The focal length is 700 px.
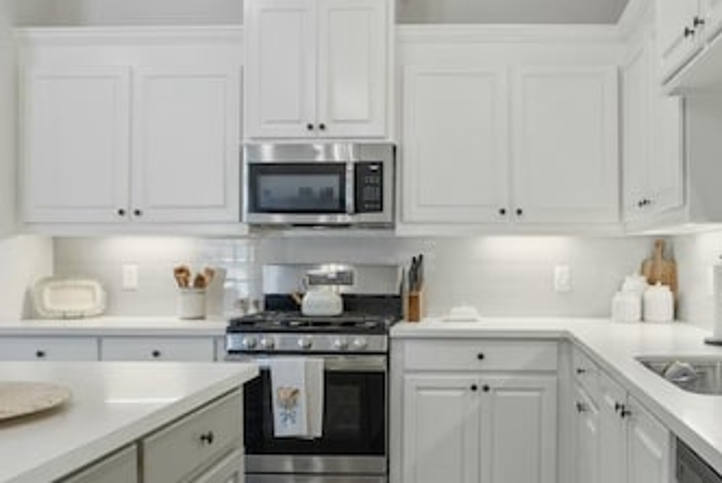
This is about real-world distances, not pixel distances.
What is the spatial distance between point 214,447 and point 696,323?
7.34 feet

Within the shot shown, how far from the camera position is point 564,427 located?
3001 mm

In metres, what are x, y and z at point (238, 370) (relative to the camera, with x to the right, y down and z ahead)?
(-0.32, 0.36, 1.98)

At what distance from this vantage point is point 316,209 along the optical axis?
3445 mm

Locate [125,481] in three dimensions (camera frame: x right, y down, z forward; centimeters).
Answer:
(-43, 46, 140)

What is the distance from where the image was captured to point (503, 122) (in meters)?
3.38

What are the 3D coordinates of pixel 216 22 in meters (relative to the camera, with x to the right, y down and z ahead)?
(-0.76, -1.19, 4.13)

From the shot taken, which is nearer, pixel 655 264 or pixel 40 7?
pixel 655 264

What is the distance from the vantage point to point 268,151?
352 centimetres

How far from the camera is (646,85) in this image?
2.79 m

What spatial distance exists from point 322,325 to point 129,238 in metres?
1.44

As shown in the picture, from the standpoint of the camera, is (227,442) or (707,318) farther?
(707,318)

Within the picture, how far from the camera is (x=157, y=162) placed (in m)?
3.77

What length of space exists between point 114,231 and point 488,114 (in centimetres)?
197

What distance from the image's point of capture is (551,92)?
334cm

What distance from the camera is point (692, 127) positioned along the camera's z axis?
228 cm

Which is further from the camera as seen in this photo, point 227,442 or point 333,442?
point 333,442

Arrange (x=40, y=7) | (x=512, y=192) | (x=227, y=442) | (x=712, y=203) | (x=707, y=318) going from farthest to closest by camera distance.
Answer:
(x=40, y=7) → (x=512, y=192) → (x=707, y=318) → (x=712, y=203) → (x=227, y=442)

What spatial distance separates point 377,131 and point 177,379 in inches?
73.7

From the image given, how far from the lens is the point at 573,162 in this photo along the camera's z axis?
10.8 ft

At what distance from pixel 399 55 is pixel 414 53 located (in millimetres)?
75

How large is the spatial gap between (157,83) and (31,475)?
2.97 meters

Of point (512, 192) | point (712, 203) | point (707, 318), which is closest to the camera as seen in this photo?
point (712, 203)
